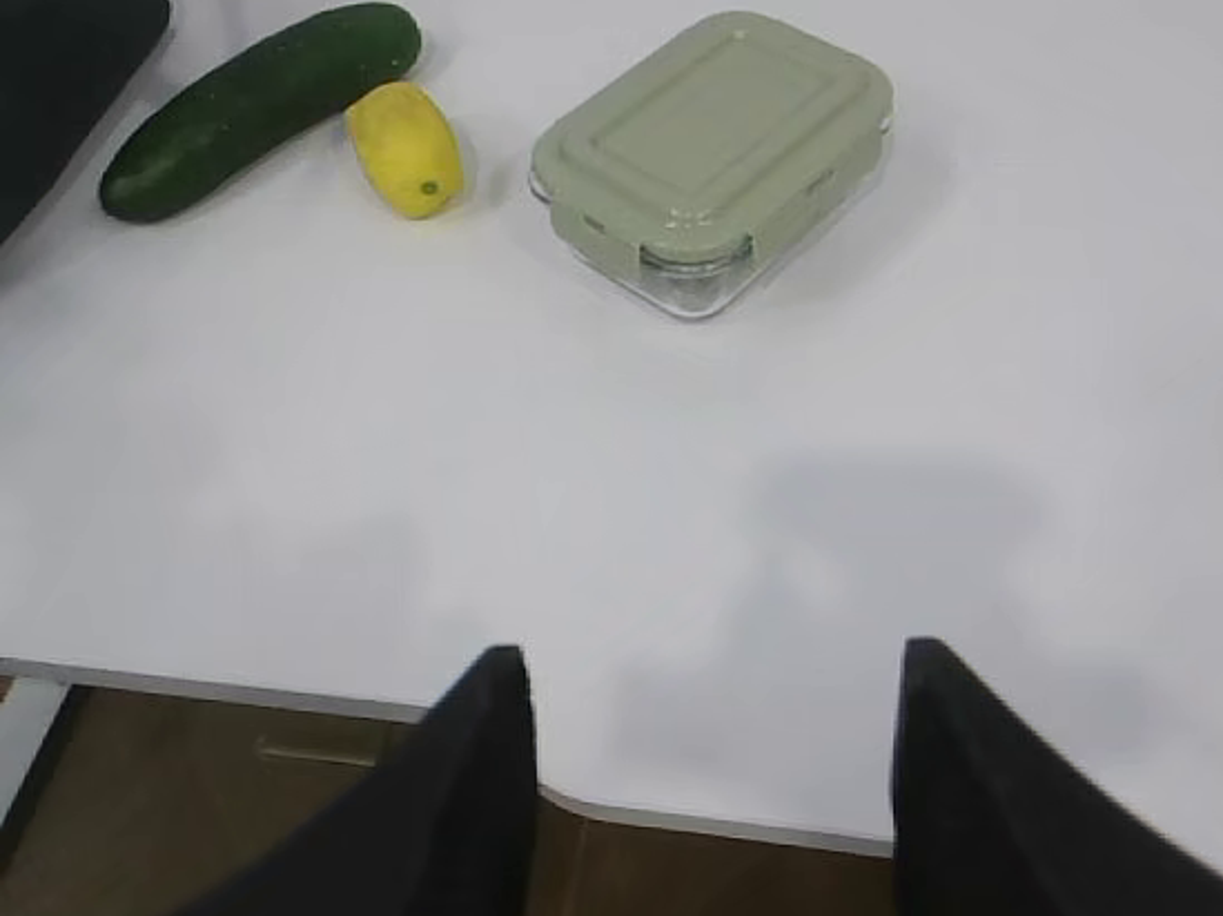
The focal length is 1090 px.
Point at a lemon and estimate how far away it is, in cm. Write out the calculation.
Position in the image: (404, 139)
Endpoints: (376, 88), (437, 210)
Size in the image = √((437 − 376)² + (210 − 88)²) = 136 px
Physical size ≈ 6.0 cm
Depth = focal length × physical size / size in the image = 1090 × 6.0 / 136 = 48.1 cm
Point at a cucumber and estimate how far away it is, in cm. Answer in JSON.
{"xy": [319, 65], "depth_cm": 50.8}
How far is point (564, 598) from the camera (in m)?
0.38
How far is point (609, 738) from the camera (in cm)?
35.2
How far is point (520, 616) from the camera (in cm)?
37.8
